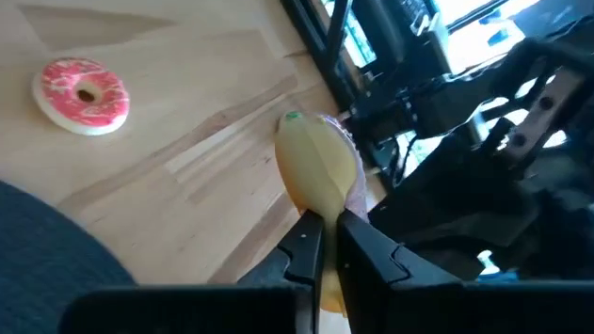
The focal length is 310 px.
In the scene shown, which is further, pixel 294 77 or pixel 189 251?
pixel 294 77

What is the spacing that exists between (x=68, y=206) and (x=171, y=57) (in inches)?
5.94

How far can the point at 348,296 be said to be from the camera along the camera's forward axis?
0.277 feet

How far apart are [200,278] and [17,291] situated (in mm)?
99

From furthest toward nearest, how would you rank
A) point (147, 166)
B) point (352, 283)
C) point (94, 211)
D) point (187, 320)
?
point (147, 166) > point (94, 211) > point (352, 283) > point (187, 320)

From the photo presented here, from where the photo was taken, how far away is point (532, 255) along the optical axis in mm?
160

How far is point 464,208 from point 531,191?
0.101 feet

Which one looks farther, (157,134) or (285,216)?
(285,216)

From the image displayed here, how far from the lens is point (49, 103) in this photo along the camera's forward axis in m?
0.171

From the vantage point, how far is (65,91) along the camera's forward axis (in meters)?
0.174

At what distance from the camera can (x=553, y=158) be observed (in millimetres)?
150

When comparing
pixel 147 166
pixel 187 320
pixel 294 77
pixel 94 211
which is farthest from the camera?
pixel 294 77

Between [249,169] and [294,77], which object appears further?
[294,77]

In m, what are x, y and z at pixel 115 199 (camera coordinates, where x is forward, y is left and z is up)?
(0.191, 0.113, -0.020)

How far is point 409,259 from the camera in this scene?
6.7 cm

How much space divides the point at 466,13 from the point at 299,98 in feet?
9.795

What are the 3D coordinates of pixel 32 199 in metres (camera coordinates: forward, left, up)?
(0.157, 0.135, -0.017)

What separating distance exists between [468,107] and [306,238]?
43.1cm

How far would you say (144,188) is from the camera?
0.682 ft

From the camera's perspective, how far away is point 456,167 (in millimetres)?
150

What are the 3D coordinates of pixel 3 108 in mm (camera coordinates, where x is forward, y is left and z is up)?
(163, 155, 31)

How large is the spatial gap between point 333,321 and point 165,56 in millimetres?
299

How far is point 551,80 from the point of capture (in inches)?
5.20
